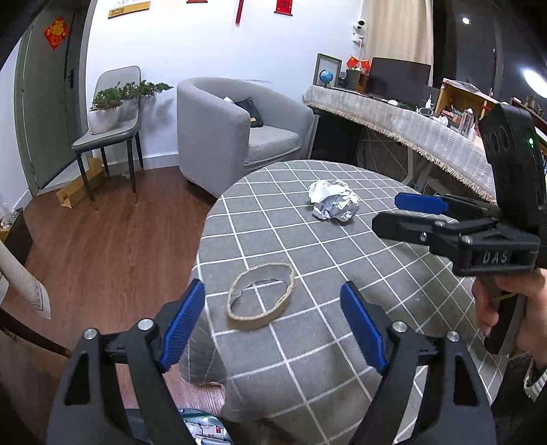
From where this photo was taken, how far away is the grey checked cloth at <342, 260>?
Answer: Approx. 197 millimetres.
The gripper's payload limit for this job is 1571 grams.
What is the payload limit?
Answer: 1571 grams
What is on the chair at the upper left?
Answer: A green potted plant
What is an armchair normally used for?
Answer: It is used for one person to sit on comfortably.
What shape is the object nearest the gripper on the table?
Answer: It is a round ring with an open center.
